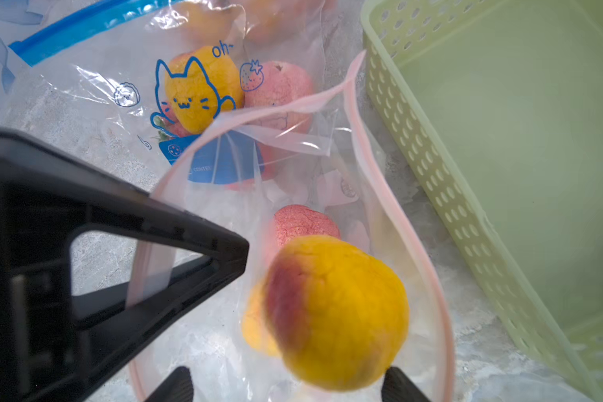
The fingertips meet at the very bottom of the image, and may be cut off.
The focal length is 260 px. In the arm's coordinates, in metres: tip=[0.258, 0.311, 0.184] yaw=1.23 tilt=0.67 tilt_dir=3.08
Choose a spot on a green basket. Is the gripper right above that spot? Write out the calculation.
Green basket: at (524, 92)
Spot straight below the gripper: (297, 372)
Gap right in the image ~ 0.190 m
Gap up in the image ~ 0.200 m
Image right, in the arm's axes = (cos(yaw), sin(yaw)) = (cos(1.23), sin(1.23)) = (0.334, 0.942)
Image up, in the arm's axes = (-sin(yaw), cos(yaw)) = (-0.942, 0.334)
Move = gap right * image right + gap up * image up = 0.190 * (0.334, 0.942) + 0.200 * (-0.942, 0.334) = (-0.125, 0.246) m
Goal = tip + move = (0.258, 0.311) + (-0.125, 0.246) = (0.133, 0.557) m
Length of the move = sqrt((-0.125)**2 + 0.246**2) = 0.276 m
Lined up (within 0.02 m)? 0.276 >= 0.02, so no
